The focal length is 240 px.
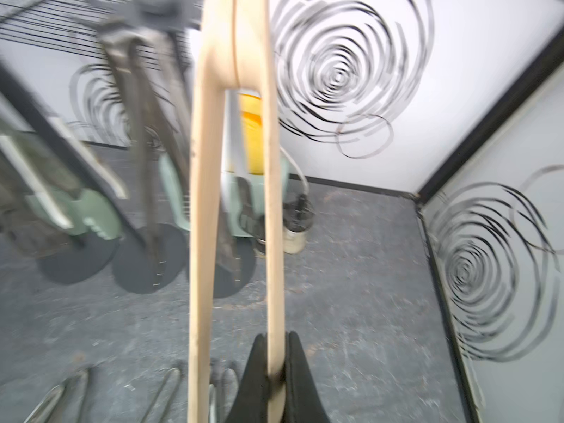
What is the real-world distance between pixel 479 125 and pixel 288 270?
18.68 inches

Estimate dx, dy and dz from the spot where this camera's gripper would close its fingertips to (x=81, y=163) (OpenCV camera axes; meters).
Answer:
(-0.223, -0.101, 0.164)

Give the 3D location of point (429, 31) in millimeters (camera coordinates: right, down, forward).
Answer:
(239, -272, 390)

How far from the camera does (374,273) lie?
1.663 feet

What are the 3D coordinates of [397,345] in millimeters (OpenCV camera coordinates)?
(209, 226, 437)

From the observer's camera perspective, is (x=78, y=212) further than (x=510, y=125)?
No

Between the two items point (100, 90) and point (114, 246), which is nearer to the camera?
point (114, 246)

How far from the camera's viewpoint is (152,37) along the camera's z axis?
0.135 meters

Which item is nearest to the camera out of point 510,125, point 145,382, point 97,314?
point 145,382

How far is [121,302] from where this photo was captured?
419 mm

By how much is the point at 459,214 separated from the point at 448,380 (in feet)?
1.041

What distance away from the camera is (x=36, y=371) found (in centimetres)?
35.4

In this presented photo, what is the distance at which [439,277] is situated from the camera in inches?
22.64

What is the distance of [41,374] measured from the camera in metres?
0.352

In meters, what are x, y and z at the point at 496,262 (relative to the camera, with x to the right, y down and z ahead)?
(0.388, 0.086, 0.441)

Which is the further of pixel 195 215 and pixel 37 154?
pixel 37 154

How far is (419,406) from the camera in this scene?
1.282 feet

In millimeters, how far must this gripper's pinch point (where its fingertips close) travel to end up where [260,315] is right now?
366

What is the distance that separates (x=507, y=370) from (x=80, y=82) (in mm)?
985

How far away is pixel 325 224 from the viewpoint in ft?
1.838

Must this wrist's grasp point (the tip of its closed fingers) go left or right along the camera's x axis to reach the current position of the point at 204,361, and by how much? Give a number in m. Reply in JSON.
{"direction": "left", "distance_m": 0.028}

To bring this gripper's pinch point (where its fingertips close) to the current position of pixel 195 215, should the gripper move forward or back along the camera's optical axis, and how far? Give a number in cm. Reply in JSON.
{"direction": "back", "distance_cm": 2.4}

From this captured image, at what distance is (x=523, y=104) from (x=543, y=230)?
0.211 m

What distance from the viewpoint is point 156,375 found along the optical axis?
370 millimetres

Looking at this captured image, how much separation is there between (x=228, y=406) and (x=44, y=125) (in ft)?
1.342

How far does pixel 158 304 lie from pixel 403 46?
605 mm

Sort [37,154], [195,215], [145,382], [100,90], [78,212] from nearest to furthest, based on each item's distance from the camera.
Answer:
[195,215] < [37,154] < [78,212] < [145,382] < [100,90]
